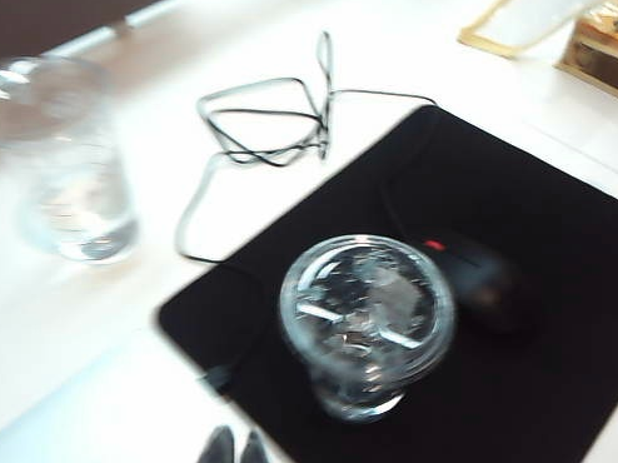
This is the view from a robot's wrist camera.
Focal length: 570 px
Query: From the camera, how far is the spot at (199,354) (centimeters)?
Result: 40.6 centimeters
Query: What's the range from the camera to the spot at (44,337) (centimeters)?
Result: 42.1 centimeters
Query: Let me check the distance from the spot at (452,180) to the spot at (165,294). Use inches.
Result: 10.6 inches
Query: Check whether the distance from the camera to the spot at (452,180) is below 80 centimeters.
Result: Yes
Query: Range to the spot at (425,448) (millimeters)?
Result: 369 millimeters
